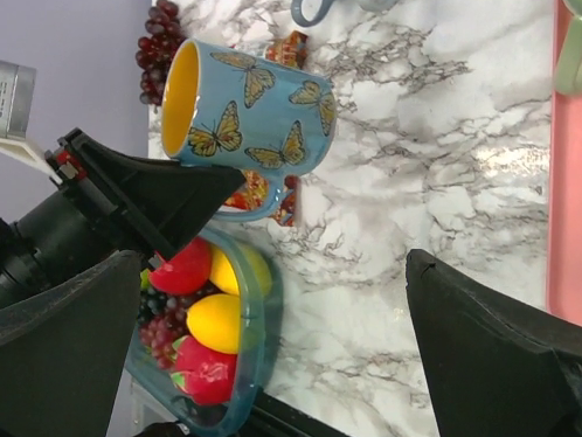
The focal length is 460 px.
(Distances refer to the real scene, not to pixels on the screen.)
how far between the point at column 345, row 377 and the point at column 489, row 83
Roughly 33.0 cm.
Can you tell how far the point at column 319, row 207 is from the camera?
Roughly 51.7 cm.
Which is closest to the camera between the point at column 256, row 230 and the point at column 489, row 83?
The point at column 489, row 83.
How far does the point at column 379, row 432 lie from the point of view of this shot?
Roughly 47.6 cm.
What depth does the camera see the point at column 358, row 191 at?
Roughly 48.0 cm.
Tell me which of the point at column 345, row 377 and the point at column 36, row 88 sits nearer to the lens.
The point at column 345, row 377.
